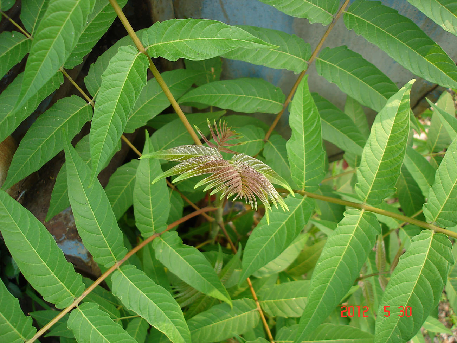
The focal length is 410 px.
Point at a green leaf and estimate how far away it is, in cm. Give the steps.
Pixel: (115, 103)
Endpoints: (90, 182), (134, 49)
Size in pixels = sqrt((134 - 90)^2 + (182 - 49)^2) = 140 px
Actual size ≈ 10.1 cm
Distance = focal length * actual size / size in pixels = 410 * 10.1 / 140 = 29.6 cm
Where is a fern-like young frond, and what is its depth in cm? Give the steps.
Pixel: (225, 171)
Endpoints: (145, 154), (292, 191)
Size in pixels = sqrt((292 - 145)^2 + (191 - 154)^2) = 152 px
Actual size ≈ 10.6 cm
Distance = focal length * actual size / size in pixels = 410 * 10.6 / 152 = 28.6 cm
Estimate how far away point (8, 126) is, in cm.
33.7
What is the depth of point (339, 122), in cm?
43.1
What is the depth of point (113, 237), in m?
0.353
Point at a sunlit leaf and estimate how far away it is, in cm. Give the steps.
Pixel: (196, 39)
Endpoints: (142, 40), (274, 45)
Size in pixels = sqrt((274 - 142)^2 + (45 - 40)^2) = 132 px
Actual size ≈ 9.8 cm
Distance = focal length * actual size / size in pixels = 410 * 9.8 / 132 = 30.4 cm
